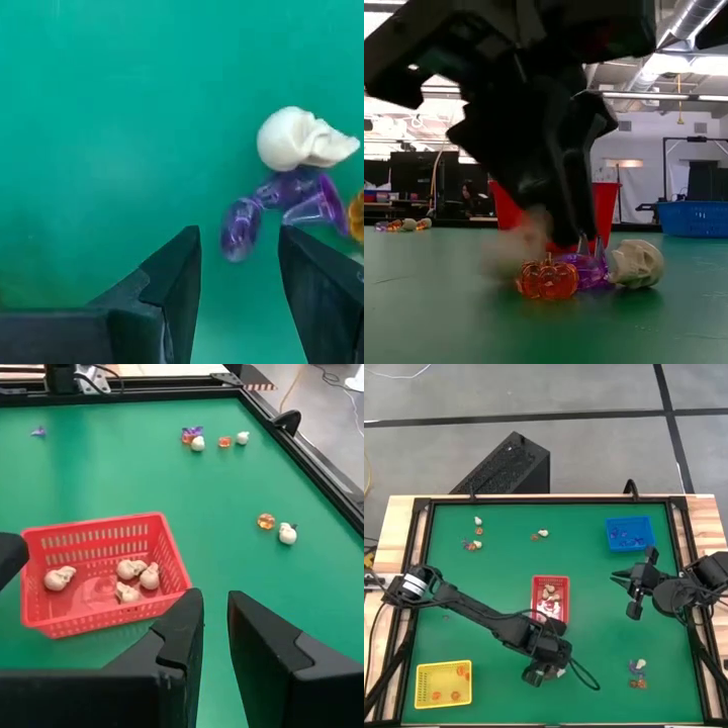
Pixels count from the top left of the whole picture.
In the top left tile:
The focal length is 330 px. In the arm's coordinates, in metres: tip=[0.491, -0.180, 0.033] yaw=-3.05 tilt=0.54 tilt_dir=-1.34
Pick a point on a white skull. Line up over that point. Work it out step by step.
White skull: at (302, 140)
Where the gripper would land: (239, 242)
Error right in the image ≈ 0.021 m
Error up in the image ≈ 0.032 m
Image right, in the arm's axes = (cos(yaw), sin(yaw)) = (cos(-3.05), sin(-3.05)) = (-0.996, -0.091)
Image up, in the arm's axes = (-sin(yaw), cos(yaw)) = (0.091, -0.996)
Move = error right × image right + error up × image up = 0.021 × (-0.996, -0.091) + 0.032 × (0.091, -0.996) = (-0.018, -0.034) m
Goal = tip + move = (0.491, -0.180) + (-0.018, -0.034) = (0.473, -0.214) m
Distance to move = √((-0.018)² + (-0.034)²) = 0.038 m
Already lined up (within 0.02 m)? 0.038 ≥ 0.02, so no
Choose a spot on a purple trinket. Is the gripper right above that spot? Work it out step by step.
Purple trinket: at (281, 197)
Where the gripper would land: (239, 242)
Error right in the image ≈ 0.015 m
Error up in the image ≈ 0.016 m
Image right, in the arm's axes = (cos(yaw), sin(yaw)) = (cos(-3.05), sin(-3.05)) = (-0.996, -0.091)
Image up, in the arm's axes = (-sin(yaw), cos(yaw)) = (0.091, -0.996)
Move = error right × image right + error up × image up = 0.015 × (-0.996, -0.091) + 0.016 × (0.091, -0.996) = (-0.013, -0.017) m
Goal = tip + move = (0.491, -0.180) + (-0.013, -0.017) = (0.478, -0.197) m
Distance to move = √((-0.013)² + (-0.017)²) = 0.021 m
Lined up (within 0.02 m)? 0.021 ≥ 0.02, so no
